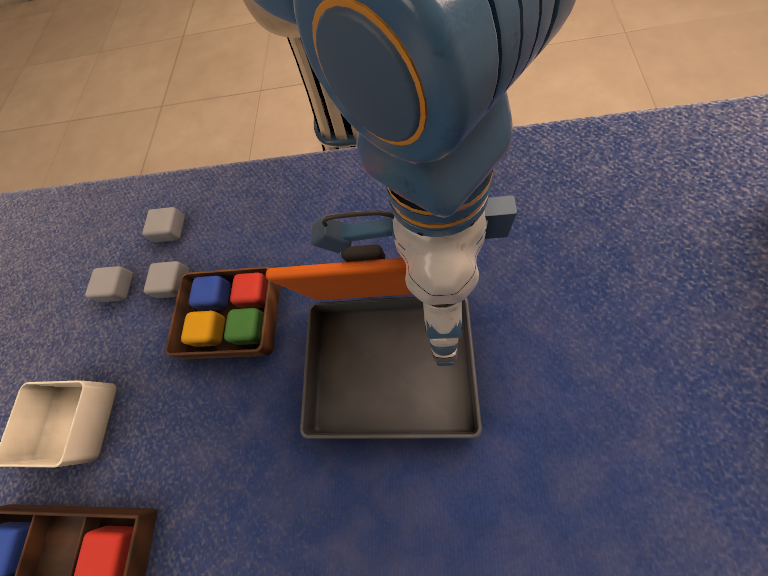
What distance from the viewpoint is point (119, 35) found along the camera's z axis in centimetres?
220.3

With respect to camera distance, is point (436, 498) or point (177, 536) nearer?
point (436, 498)

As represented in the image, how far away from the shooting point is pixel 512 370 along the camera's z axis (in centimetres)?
39.9

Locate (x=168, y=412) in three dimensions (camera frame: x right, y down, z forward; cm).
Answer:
(-29.1, 16.8, 44.8)

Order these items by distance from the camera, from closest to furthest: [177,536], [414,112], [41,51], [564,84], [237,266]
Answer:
1. [414,112]
2. [177,536]
3. [237,266]
4. [564,84]
5. [41,51]

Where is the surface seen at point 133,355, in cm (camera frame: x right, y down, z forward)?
(-36.7, 9.9, 48.7)

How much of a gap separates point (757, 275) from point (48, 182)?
8.905ft

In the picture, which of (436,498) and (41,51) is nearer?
(436,498)

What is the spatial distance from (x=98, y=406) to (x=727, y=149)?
0.92 m

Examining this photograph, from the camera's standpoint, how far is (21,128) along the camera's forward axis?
2.01m

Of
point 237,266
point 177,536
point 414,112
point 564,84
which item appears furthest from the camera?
point 564,84

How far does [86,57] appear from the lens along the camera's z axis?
85.50 inches

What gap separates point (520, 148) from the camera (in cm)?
50.8

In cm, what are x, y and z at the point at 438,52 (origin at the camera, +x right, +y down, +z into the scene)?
(1.3, -5.7, 8.1)

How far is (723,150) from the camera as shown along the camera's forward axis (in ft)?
1.50

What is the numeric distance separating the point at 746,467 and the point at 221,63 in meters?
2.54

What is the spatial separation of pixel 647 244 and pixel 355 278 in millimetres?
388

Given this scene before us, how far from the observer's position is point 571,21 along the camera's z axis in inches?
63.43

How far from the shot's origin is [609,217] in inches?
17.61

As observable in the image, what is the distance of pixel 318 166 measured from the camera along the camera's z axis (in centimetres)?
55.8

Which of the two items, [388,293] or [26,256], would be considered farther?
[26,256]

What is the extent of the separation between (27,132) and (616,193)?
117.96 inches

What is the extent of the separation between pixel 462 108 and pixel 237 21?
2.69 m
